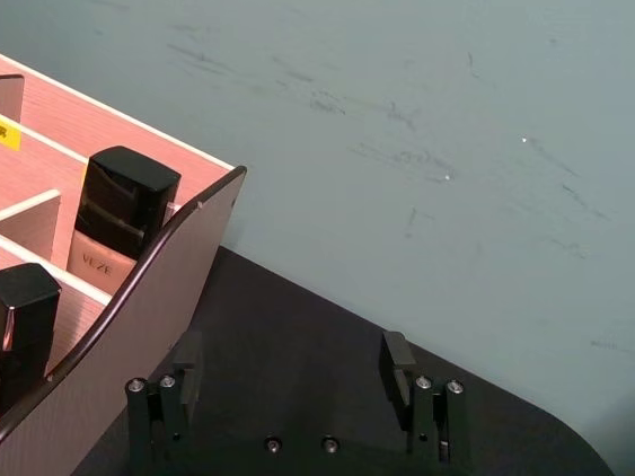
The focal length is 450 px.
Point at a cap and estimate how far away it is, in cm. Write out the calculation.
Location: (130, 188)
Opposite edges: (102, 244), (143, 154)
Span in pixels = √((143 − 102)² + (244 − 154)²) = 99 px
Real span ≈ 4.7 cm
Depth = focal length × real span ÷ span in pixels = 450 × 4.7 ÷ 99 = 21.4 cm
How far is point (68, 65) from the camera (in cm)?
44.7
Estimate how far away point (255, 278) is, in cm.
42.0
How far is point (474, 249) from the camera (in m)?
0.385
